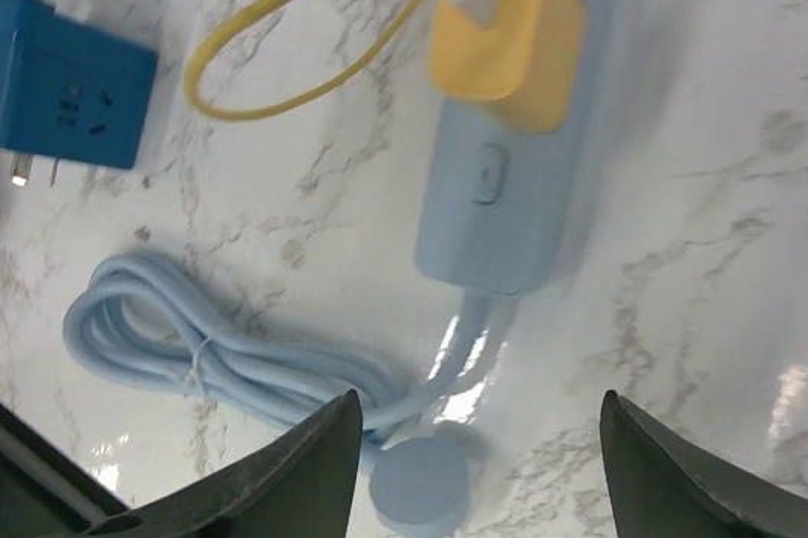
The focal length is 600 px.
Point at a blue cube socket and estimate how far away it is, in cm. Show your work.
Location: (77, 84)
Opposite edges: (53, 156), (79, 23)
Size in the image = √((79 - 53)² + (156 - 23)²) = 136 px
Real size ≈ 5.7 cm
Distance from the camera = focal length · real size / size in the image = 600 · 5.7 / 136 = 25.1 cm
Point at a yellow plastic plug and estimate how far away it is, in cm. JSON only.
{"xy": [511, 66], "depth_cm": 14.5}
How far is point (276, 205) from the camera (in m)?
0.262
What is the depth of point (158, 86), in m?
0.282
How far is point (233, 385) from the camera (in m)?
0.238
